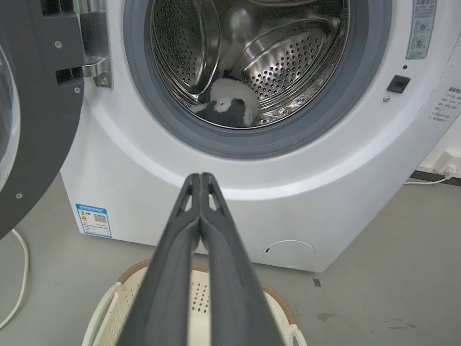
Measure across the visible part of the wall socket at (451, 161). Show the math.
True size ~ 10.2 cm
Edges: (441, 173), (459, 153)
Apparent size = sqrt((459 - 441)**2 + (173 - 153)**2) = 27 px
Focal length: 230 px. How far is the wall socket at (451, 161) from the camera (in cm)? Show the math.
Distance from the camera = focal length * true size / apparent size = 230 * 10.2 / 27 = 86.9 cm
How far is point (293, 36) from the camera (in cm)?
61.6
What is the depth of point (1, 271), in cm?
50.5
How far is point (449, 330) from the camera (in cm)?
51.9
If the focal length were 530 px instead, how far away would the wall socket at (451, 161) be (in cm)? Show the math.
Distance from the camera = focal length * true size / apparent size = 530 * 10.2 / 27 = 200.2 cm
